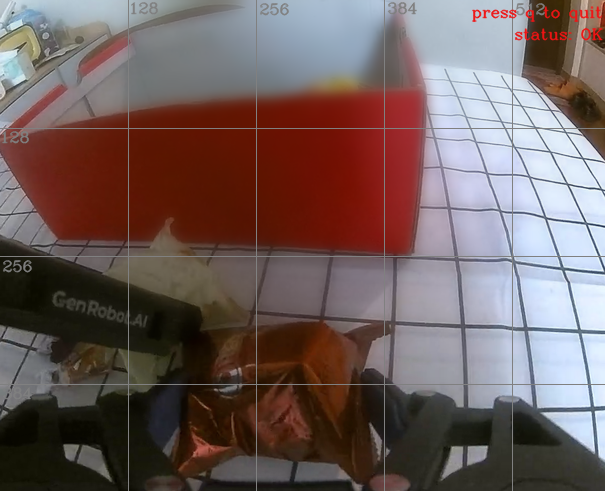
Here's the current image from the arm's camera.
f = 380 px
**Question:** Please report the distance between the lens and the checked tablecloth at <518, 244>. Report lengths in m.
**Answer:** Approximately 0.223 m

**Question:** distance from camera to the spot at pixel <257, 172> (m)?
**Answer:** Approximately 0.193 m

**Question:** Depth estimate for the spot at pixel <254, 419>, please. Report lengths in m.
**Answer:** Approximately 0.110 m

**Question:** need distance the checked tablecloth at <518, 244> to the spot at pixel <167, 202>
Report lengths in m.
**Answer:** Approximately 0.224 m

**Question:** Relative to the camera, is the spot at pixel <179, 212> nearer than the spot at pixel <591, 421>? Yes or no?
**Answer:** No

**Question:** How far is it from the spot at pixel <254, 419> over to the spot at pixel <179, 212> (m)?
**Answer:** Approximately 0.154 m

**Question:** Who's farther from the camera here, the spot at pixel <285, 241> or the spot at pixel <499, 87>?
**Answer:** The spot at pixel <499, 87>

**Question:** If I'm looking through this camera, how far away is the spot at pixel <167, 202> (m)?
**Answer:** Approximately 0.223 m

